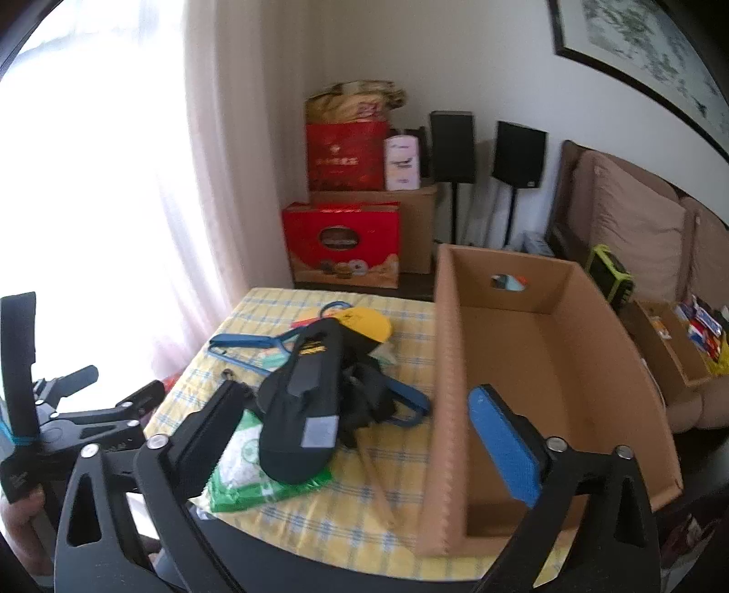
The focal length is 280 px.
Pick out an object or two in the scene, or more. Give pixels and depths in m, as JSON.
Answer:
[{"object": "open cardboard box", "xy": [546, 356], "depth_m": 0.343}]

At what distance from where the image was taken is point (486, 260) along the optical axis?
0.395 m

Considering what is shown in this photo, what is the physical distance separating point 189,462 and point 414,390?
0.931ft

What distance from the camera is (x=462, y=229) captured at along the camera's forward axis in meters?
1.094

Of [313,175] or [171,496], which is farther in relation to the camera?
[313,175]

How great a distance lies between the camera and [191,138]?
35.9 cm

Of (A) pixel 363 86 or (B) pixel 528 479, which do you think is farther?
(A) pixel 363 86

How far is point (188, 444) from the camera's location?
0.065m

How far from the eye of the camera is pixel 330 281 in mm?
851

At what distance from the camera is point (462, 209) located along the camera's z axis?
1.052m

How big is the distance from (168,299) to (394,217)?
57.2cm

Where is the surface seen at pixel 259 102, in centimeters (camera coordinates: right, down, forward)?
(-21.0, -42.8, 46.1)

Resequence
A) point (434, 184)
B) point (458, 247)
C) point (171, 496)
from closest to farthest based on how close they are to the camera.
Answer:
point (171, 496) → point (458, 247) → point (434, 184)

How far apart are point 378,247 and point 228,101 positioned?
52.8 cm

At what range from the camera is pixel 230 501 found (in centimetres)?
21.3

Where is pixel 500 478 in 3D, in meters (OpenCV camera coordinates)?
(0.147, 0.181, 0.220)

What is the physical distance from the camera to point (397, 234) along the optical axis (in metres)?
0.718

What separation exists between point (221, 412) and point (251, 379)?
0.974ft
